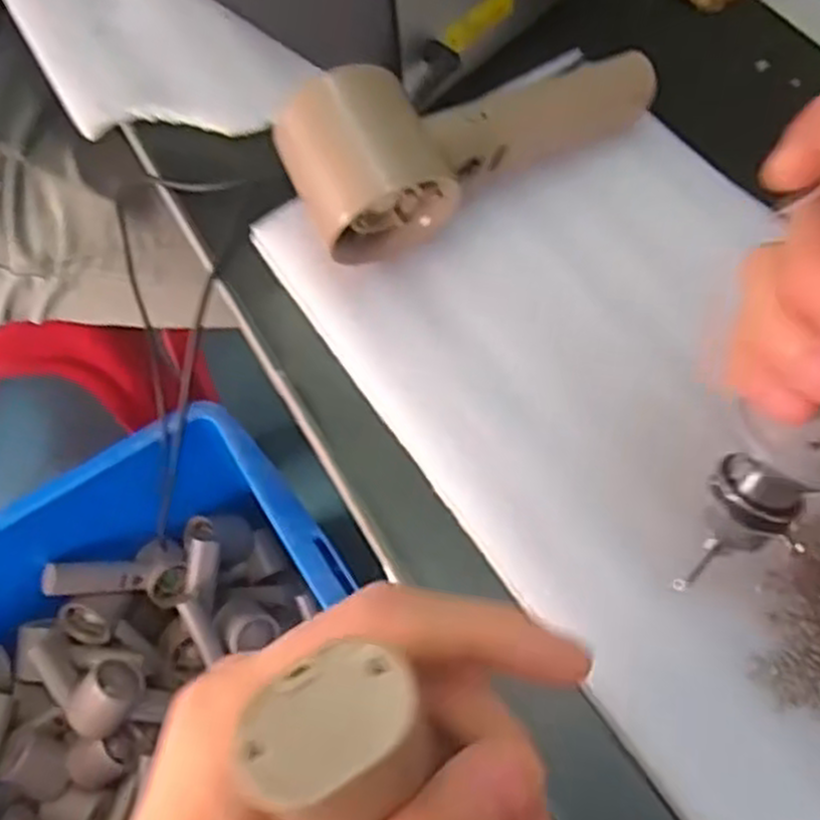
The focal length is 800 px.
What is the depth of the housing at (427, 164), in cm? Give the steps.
Edges: (316, 230), (644, 54)
Physical size ≈ 15.4 cm
Size in pixels = √((644 − 316)² + (230 − 54)²) = 372 px
Distance from the camera = focal length × physical size / size in pixels = 800 × 15.4 / 372 = 33.1 cm
